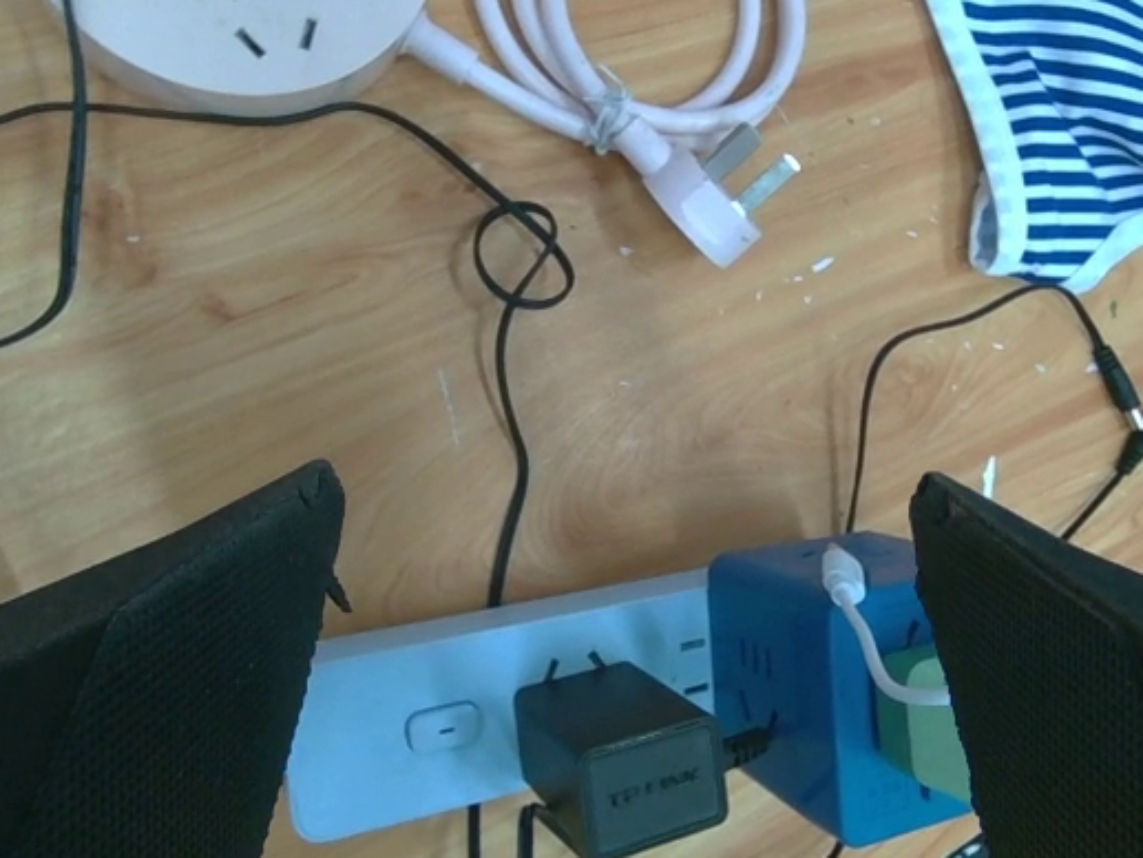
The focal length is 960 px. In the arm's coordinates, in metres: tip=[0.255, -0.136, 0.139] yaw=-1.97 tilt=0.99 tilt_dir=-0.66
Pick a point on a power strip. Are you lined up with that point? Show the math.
Power strip: at (403, 752)
Going straight down, the gripper lands at: (456, 450)
Gap right in the picture ≈ -0.016 m
Gap up in the picture ≈ -0.074 m
Picture right, in the arm's axes = (cos(yaw), sin(yaw)) = (cos(-1.97), sin(-1.97)) = (-0.389, -0.921)
Picture up, in the arm's axes = (-sin(yaw), cos(yaw)) = (0.921, -0.389)
Move = gap right × picture right + gap up × picture up = -0.016 × (-0.389, -0.921) + (-0.074) × (0.921, -0.389) = (-0.062, 0.044) m
Goal = tip + move = (0.255, -0.136) + (-0.062, 0.044) = (0.193, -0.092) m
Distance to move = √((-0.062)² + 0.044²) = 0.076 m
Lined up (within 0.02 m)? 0.076 ≥ 0.02, so no
